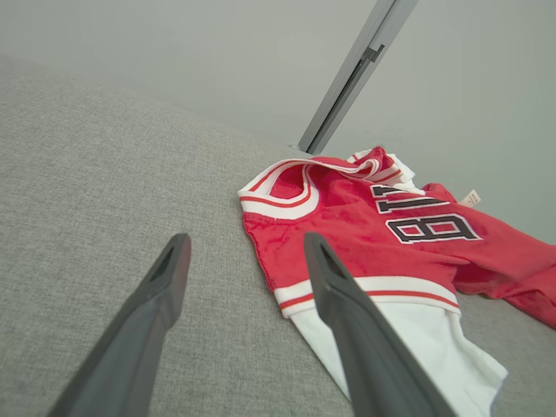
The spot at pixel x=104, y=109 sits 25.2 cm from the camera.
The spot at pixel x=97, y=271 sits 13.2 cm from the camera.
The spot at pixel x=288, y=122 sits 67.2 cm from the camera.
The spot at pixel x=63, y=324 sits 10.9 cm from the camera.
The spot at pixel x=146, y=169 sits 20.6 cm from the camera.
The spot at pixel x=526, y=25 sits 59.2 cm from the camera.
